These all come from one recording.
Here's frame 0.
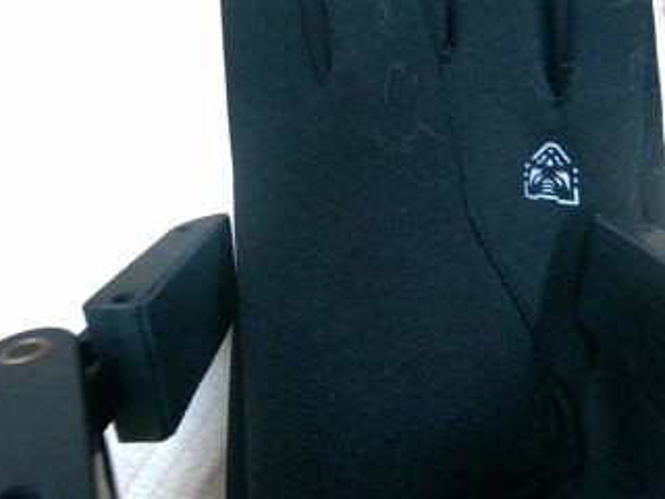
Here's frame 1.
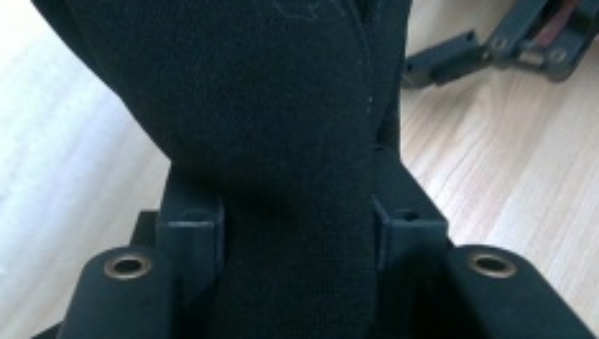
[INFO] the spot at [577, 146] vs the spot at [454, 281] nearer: the spot at [454, 281]
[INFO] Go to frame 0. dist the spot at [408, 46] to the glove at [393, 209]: 3.8cm
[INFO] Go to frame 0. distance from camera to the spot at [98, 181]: 11.5cm
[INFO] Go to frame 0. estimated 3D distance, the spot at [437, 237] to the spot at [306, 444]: 4.7cm
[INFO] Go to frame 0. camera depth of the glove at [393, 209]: 9.3cm
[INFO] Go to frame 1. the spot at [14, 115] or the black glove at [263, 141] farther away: the spot at [14, 115]
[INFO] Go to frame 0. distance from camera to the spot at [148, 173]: 11.5cm
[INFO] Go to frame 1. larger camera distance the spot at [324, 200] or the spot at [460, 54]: the spot at [460, 54]
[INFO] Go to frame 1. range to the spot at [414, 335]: 9.0cm
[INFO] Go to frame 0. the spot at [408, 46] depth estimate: 9.9cm
